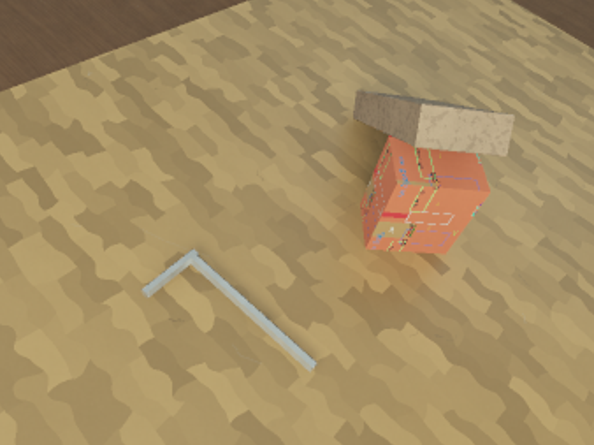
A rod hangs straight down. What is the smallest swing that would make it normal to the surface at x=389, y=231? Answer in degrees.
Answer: 90 degrees
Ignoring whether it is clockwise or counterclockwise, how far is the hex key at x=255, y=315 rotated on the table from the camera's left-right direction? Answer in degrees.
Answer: 41 degrees
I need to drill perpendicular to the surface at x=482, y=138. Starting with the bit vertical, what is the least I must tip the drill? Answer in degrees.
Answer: 52 degrees
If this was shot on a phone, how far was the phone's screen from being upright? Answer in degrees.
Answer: 55 degrees
